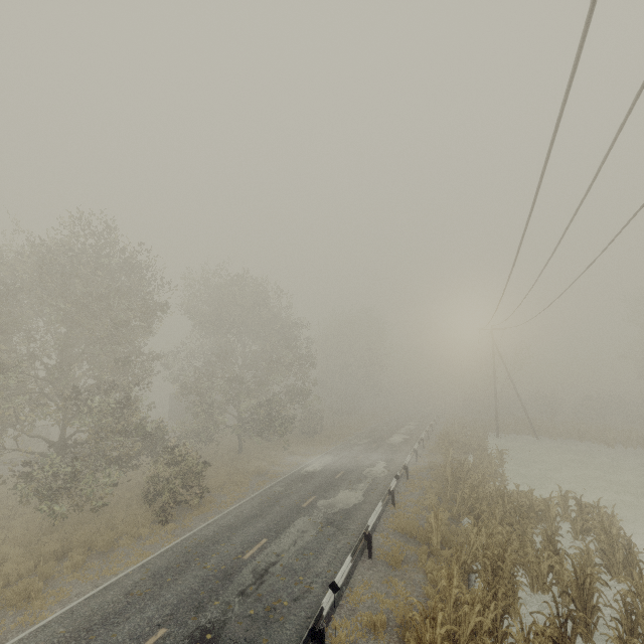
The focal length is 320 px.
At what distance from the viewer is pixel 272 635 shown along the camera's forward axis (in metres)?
8.24

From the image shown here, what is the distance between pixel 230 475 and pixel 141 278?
14.8 m

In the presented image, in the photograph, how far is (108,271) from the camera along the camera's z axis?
17.9m

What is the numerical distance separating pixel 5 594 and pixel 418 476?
66.4ft

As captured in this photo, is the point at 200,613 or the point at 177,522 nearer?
the point at 200,613

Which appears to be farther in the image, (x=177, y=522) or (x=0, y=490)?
(x=0, y=490)

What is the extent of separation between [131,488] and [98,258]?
1387cm

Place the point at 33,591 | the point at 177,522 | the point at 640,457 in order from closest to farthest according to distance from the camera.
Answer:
the point at 33,591 → the point at 177,522 → the point at 640,457

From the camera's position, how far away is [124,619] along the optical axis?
29.1ft

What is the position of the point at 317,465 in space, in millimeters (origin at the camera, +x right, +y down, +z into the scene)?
(-343, 10875, 24422)

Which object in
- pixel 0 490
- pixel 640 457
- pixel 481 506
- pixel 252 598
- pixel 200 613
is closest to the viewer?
pixel 200 613

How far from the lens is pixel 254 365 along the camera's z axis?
29.4m

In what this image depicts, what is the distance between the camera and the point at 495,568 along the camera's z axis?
963cm

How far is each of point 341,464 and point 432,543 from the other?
11.9m

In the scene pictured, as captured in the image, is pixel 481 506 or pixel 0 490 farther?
pixel 0 490

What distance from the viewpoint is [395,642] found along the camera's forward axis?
8195 mm

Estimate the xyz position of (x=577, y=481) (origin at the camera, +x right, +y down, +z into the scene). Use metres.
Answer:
(17.27, 10.80, 21.80)

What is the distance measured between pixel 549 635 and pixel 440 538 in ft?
18.1

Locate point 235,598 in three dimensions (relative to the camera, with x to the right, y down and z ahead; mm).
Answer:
(-2565, 8236, 9602)

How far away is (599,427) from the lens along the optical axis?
3266 centimetres

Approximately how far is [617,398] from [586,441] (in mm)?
18754

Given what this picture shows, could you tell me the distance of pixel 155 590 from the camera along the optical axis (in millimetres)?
10094
